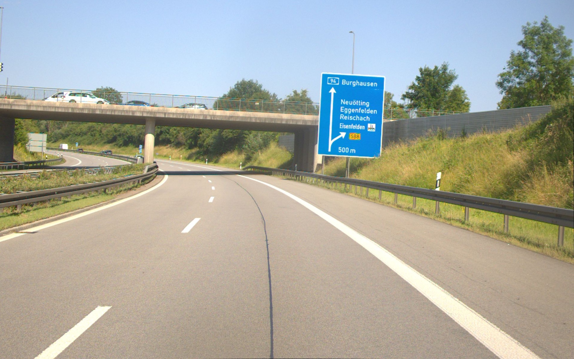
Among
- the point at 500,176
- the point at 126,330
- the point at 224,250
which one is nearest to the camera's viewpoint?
the point at 126,330

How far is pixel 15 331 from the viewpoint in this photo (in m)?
9.33

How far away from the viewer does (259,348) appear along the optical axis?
27.9 ft

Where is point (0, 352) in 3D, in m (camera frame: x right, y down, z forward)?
(-2.31, 1.42, 8.32)

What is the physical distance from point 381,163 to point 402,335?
64409 mm

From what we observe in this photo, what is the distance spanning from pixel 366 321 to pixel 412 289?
2.54m

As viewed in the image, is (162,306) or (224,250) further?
(224,250)

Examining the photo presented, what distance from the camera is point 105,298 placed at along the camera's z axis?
11.6m

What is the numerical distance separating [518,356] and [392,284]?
4772 millimetres

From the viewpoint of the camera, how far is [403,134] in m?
78.8

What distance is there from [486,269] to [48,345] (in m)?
7.63

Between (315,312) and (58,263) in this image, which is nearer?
(315,312)

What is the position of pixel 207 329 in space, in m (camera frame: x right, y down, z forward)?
(-0.72, 1.41, 9.46)

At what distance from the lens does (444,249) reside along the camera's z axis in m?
17.7

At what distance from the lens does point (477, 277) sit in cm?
1358

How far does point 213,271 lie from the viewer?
14366 mm

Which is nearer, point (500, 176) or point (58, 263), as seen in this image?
point (58, 263)

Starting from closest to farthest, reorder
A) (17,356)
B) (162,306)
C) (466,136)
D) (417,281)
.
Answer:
(17,356)
(162,306)
(417,281)
(466,136)

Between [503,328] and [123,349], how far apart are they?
3.50m

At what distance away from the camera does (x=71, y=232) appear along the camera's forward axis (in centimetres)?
2249

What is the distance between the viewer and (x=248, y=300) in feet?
37.3

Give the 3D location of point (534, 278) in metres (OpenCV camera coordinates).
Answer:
(3.27, 1.34, 13.39)

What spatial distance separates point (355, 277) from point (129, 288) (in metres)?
3.01
